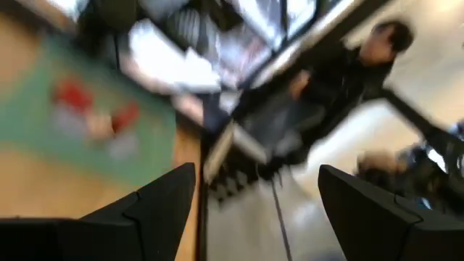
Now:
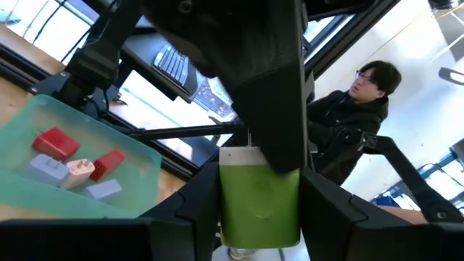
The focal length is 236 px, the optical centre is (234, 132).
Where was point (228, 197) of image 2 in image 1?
moved
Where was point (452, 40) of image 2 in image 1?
out of view
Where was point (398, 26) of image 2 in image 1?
out of view
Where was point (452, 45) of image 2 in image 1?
out of view
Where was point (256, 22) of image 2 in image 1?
moved
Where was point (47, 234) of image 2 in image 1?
on the gripper
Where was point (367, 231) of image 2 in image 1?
on the gripper
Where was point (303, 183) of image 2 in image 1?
on the gripper
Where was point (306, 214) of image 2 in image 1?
on the gripper
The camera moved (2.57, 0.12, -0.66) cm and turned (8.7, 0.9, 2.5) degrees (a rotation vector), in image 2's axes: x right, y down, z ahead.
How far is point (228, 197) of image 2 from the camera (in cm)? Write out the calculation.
Match in image 1: it moved, so can't triangulate
Estimated depth ≈ 9.1 cm
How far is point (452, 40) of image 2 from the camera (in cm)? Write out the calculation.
Match in image 1: out of view, so can't triangulate
Estimated depth ≈ 260.6 cm
